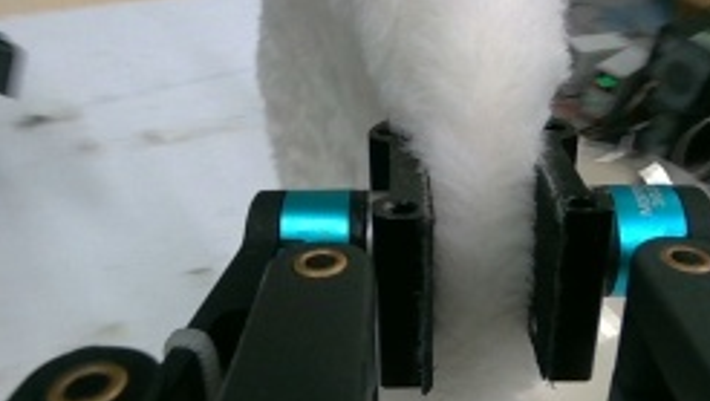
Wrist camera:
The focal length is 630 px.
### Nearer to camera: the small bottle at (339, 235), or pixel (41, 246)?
not in this picture

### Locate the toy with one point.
(422, 44)

